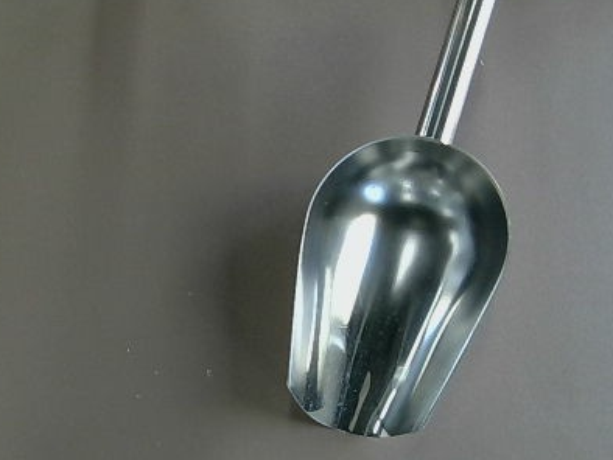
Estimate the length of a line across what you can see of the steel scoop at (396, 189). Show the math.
Real size ~ 8.5 cm
Endpoints: (326, 175), (504, 211)
Size in pixels = sqrt((504 - 326)**2 + (211 - 175)**2) = 182 px
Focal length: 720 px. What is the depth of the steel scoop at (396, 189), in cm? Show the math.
Distance from the camera = focal length * real size / size in pixels = 720 * 8.5 / 182 = 33.6 cm
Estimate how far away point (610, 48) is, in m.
0.392
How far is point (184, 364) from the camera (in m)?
0.371
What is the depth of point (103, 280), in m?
0.379
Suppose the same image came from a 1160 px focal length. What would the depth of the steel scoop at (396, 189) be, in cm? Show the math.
Distance from the camera = focal length * real size / size in pixels = 1160 * 8.5 / 182 = 54.2 cm
